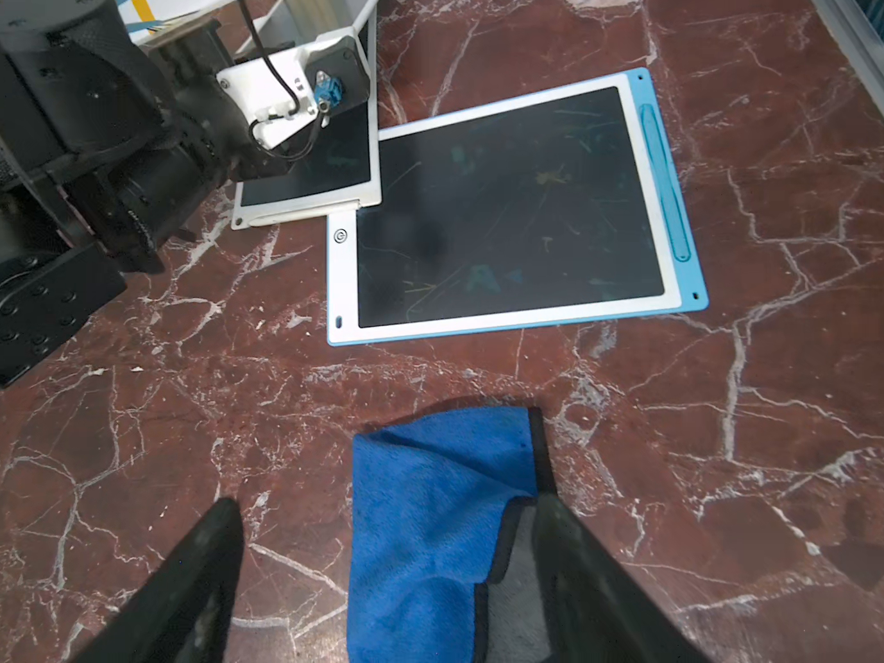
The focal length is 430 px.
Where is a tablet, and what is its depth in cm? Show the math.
Pixel: (529, 225)
Endpoints: (327, 223), (679, 188)
Size in pixels = √((679 - 327)² + (223 - 188)²) = 354 px
Real size ≈ 28.8 cm
Depth = focal length × real size / size in pixels = 430 × 28.8 / 354 = 35.0 cm
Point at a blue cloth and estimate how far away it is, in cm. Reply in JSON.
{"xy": [439, 472], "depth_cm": 29.8}
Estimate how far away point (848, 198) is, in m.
0.29
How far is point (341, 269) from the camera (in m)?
0.39
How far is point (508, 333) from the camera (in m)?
0.34
